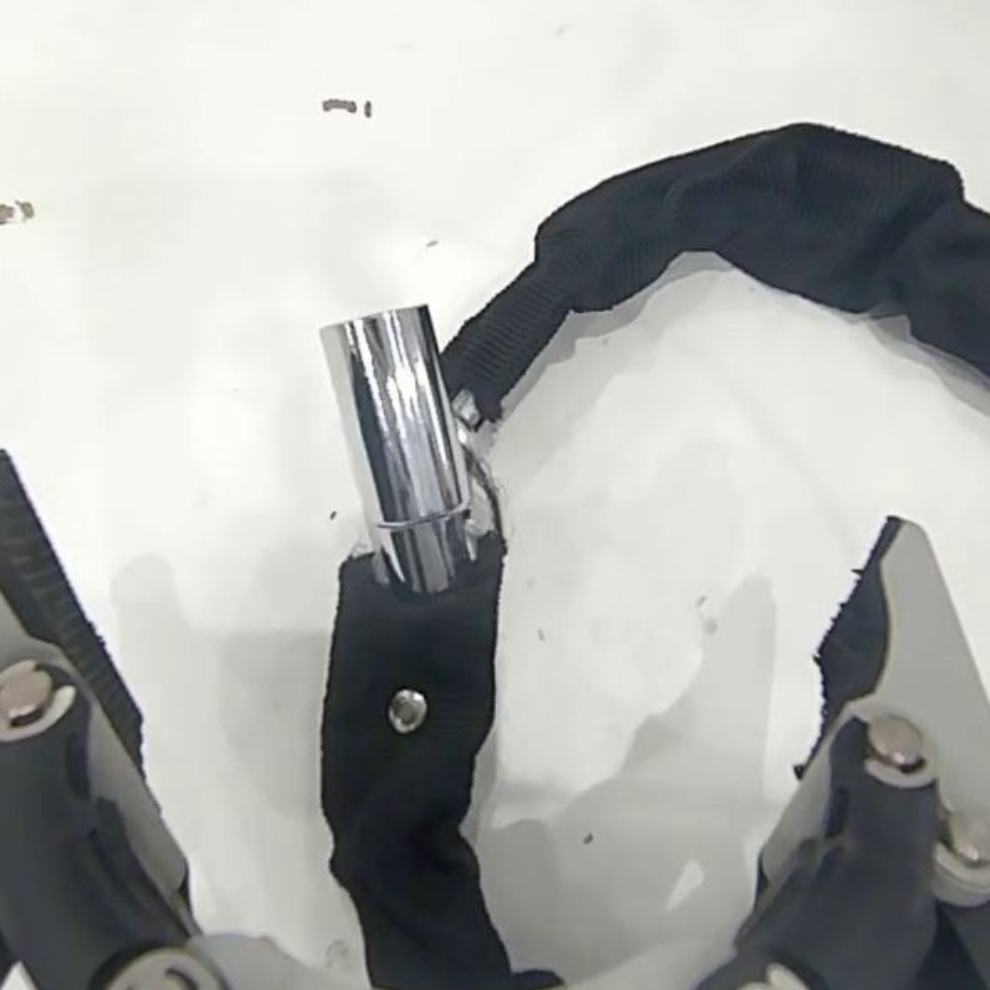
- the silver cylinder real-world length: 4.6 centimetres
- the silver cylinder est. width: 1.8 centimetres
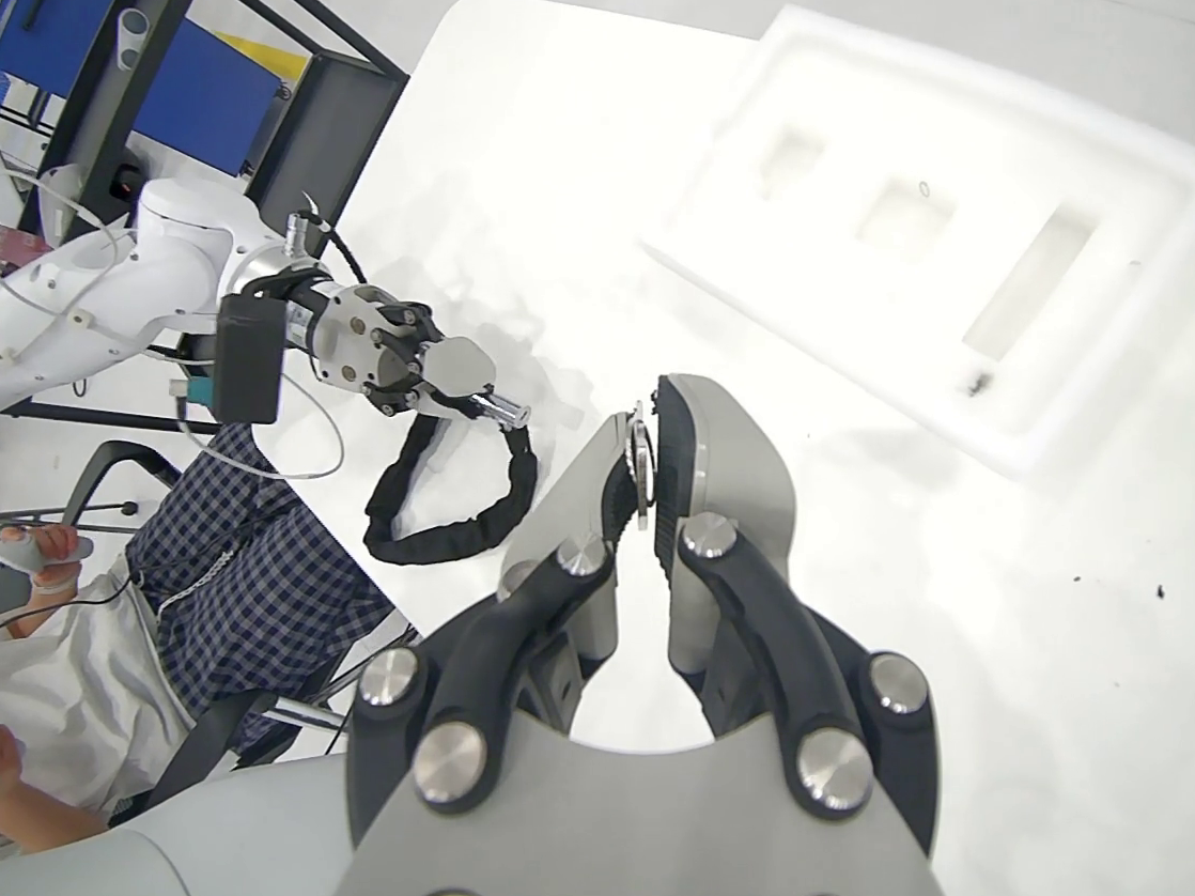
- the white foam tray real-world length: 29.7 centimetres
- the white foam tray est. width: 20.5 centimetres
